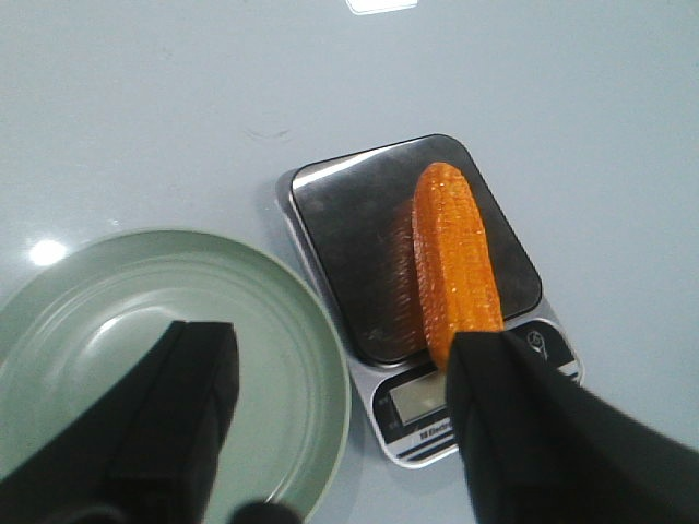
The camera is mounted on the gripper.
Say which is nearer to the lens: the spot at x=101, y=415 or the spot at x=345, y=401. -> the spot at x=101, y=415
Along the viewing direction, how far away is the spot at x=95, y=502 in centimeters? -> 6.7 cm
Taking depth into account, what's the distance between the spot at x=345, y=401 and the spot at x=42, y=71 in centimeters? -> 31.3 cm
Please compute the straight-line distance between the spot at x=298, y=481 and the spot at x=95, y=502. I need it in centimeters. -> 24.4 cm
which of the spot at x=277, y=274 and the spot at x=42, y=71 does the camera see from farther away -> the spot at x=42, y=71
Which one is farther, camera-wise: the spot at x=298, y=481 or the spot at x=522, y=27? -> the spot at x=522, y=27
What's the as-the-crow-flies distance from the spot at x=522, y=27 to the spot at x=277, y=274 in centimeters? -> 36.2 cm
